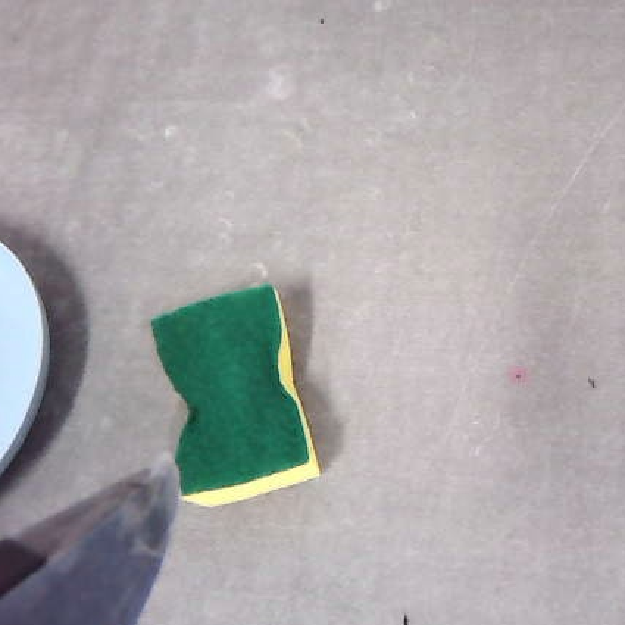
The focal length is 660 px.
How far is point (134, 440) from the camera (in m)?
0.37
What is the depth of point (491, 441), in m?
0.34
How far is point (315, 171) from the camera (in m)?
0.41
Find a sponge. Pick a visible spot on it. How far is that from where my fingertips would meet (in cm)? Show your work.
Where the fingertips would meet: at (409, 478), depth: about 13.4 cm
Sponge: at (224, 346), depth: about 33.9 cm
Forward = object depth - fingertip depth = 33.9 - 13.4 = 20.5 cm
Right of the fingertips: about -9.5 cm
Down from the fingertips: about -2.8 cm
Total distance = sqrt(forward^2 + right^2 + down^2) = sqrt(20.5^2 + (-9.5)^2 + (-2.8)^2) = 22.8 cm
